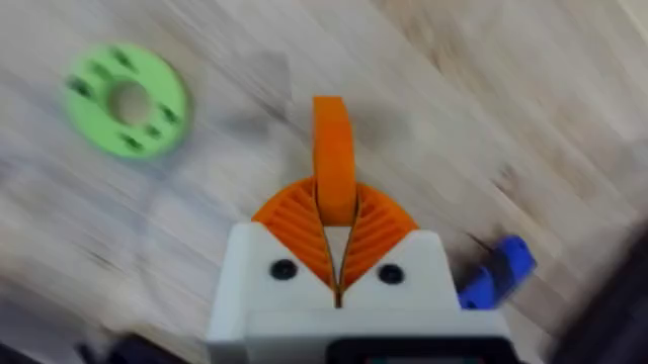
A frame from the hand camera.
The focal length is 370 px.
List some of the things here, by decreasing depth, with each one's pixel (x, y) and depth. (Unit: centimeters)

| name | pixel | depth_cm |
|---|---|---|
| blue plastic part | [511, 261] | 38.8 |
| green plastic disc | [93, 79] | 29.0 |

